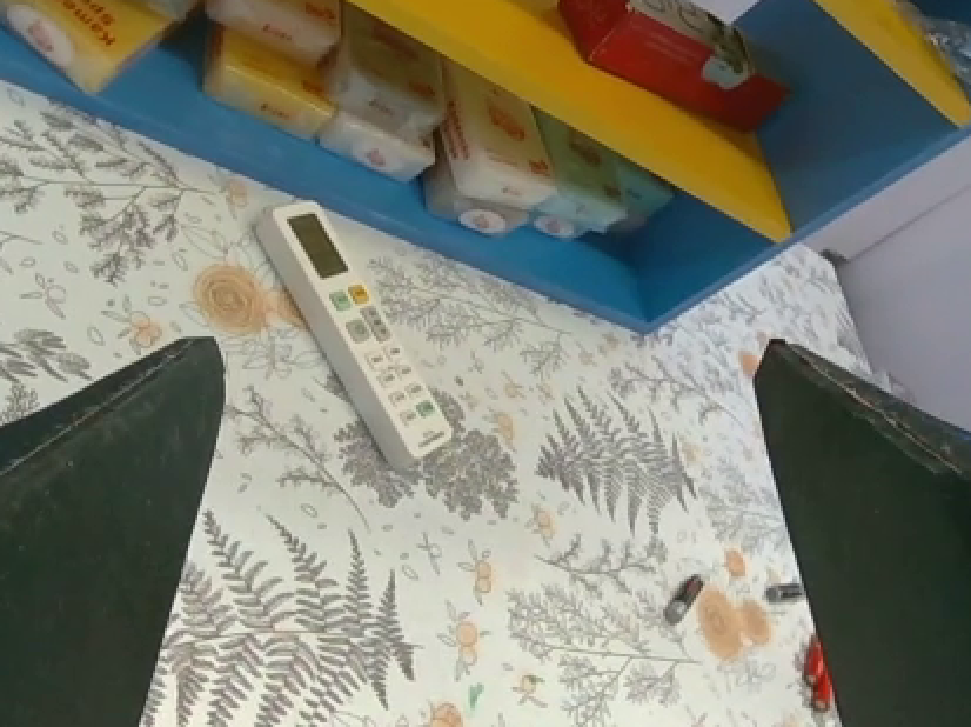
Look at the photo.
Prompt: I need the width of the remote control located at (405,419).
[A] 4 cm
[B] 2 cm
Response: [A]

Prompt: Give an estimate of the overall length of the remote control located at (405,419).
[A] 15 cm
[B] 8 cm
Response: [A]

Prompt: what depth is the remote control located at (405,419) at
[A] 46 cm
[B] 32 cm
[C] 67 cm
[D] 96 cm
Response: [A]

